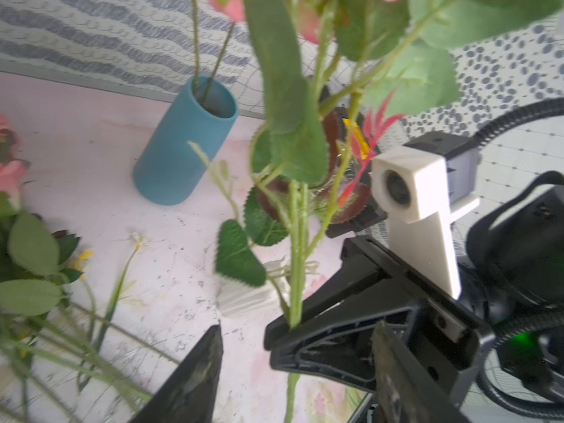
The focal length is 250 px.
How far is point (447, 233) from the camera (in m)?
0.133
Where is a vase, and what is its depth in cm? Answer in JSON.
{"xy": [170, 170], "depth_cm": 36.6}
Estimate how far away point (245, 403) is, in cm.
39.6
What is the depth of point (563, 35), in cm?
51.8
